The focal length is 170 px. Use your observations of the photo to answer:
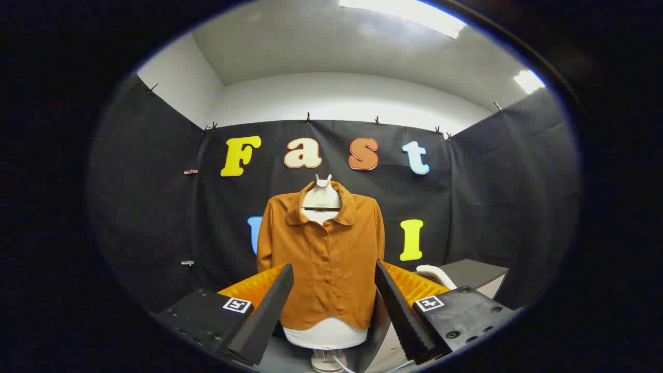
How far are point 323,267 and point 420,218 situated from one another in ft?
2.718

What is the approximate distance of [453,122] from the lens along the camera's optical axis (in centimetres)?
183.9

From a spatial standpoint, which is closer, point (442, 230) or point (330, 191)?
point (330, 191)

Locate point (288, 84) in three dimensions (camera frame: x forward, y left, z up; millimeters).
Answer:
(1702, 610, 1629)

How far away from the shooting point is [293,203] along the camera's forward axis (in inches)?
22.84

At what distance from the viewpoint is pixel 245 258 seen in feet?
2.792

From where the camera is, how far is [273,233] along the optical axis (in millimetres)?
550

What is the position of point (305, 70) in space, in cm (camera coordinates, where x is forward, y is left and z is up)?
(177.1, 42.6, 200.8)

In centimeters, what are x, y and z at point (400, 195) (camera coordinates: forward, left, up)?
(106.8, -43.0, -1.2)

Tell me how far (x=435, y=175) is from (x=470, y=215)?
1.486 ft

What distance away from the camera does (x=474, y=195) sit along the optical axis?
3.088 ft

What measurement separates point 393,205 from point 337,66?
228.8cm

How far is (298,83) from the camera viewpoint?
5.640 ft

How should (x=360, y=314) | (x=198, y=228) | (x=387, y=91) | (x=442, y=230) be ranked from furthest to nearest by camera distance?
(x=387, y=91), (x=442, y=230), (x=198, y=228), (x=360, y=314)

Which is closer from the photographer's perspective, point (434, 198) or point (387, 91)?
point (434, 198)

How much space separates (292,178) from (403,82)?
8.291 ft

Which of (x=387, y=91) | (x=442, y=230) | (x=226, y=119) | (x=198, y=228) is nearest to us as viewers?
(x=198, y=228)

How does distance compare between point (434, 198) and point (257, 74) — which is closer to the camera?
point (434, 198)

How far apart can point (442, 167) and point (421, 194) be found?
349mm

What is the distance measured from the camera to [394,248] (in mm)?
985

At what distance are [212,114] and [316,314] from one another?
8.093 feet

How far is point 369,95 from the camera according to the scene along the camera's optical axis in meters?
1.754

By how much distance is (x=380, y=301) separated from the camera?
16.65 inches
